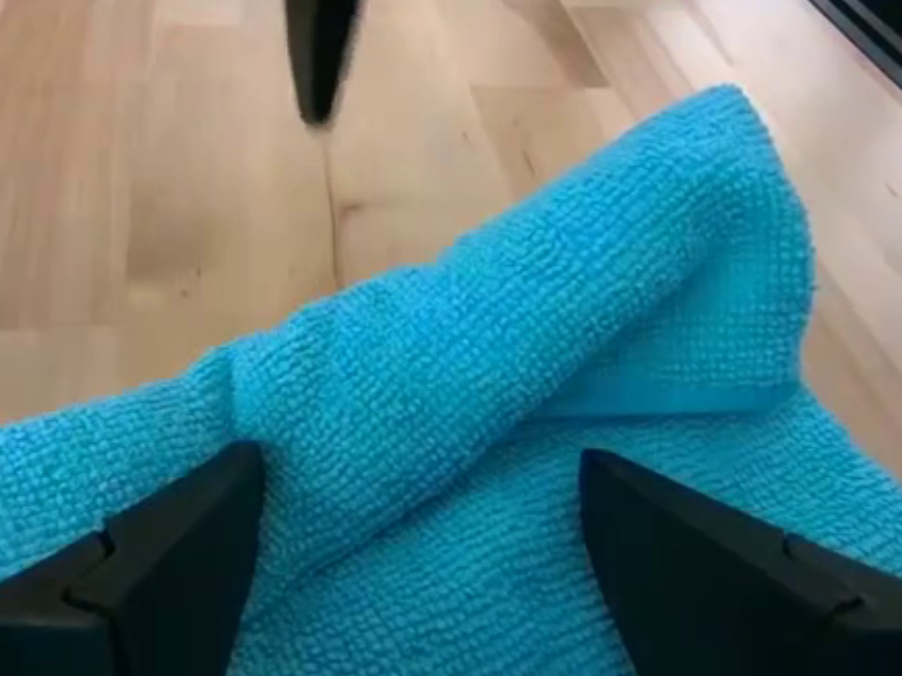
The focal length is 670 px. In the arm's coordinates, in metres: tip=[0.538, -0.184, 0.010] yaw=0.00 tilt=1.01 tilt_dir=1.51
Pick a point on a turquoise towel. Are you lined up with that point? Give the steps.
Turquoise towel: pixel (594, 329)
Going straight down, the gripper lands at: (421, 477)
Gap right in the image: about 0.025 m
Gap up in the image: about 0.016 m
Image right, in the arm's axes = (cos(yaw), sin(yaw)) = (cos(0.00), sin(0.00)) = (1.000, 0.000)
Image up, in the arm's axes = (-sin(yaw), cos(yaw)) = (0.000, 1.000)
Move = gap right * image right + gap up * image up = 0.025 * (1.000, 0.000) + 0.016 * (0.000, 1.000) = (0.025, 0.016) m
Target = tip + move = (0.538, -0.184) + (0.025, 0.016) = (0.563, -0.168) m
Distance to move = sqrt(0.025^2 + 0.016^2) = 0.030 m
Lined up (within 0.02 m)? 0.030 >= 0.02, so no
